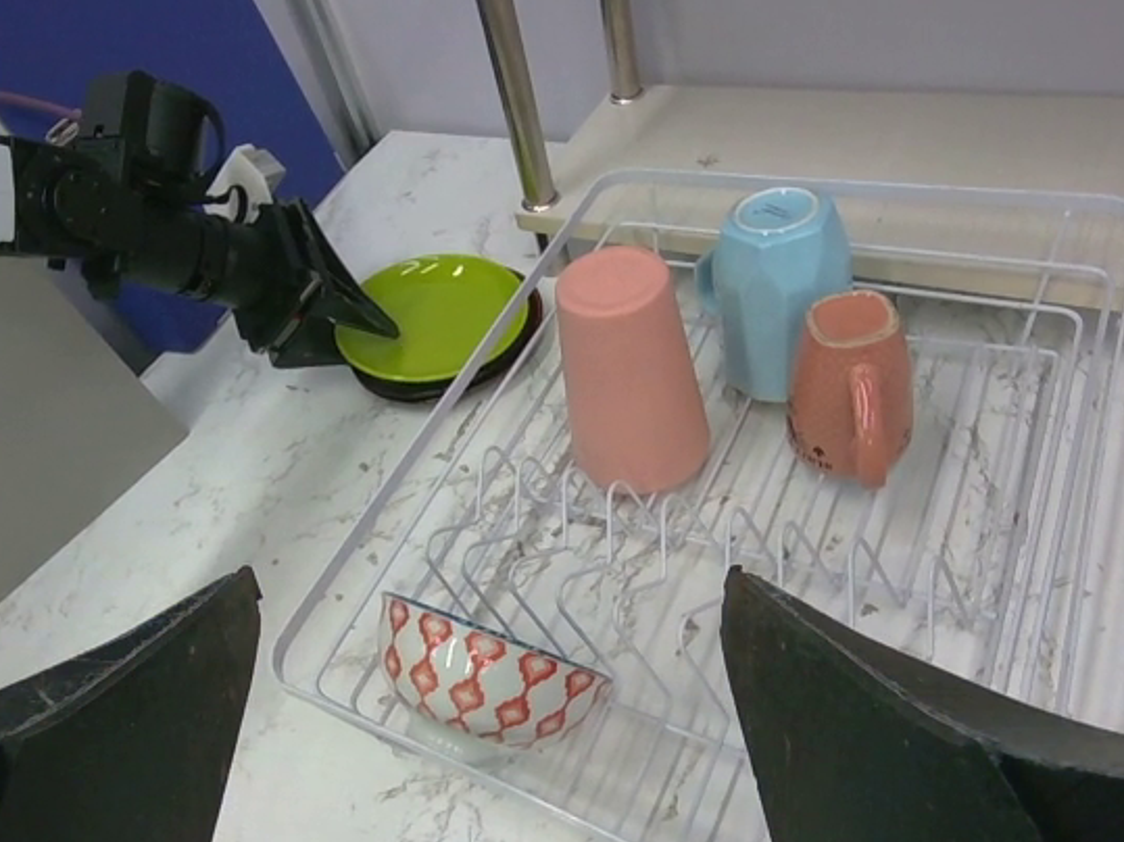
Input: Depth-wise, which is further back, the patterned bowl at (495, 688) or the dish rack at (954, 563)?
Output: dish rack
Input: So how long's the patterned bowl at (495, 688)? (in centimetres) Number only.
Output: 9.4
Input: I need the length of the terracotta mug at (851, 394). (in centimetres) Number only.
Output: 9.9
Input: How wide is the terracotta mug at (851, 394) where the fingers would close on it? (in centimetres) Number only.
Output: 5.9
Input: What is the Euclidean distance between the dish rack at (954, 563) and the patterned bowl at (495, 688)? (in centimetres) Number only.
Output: 27.2
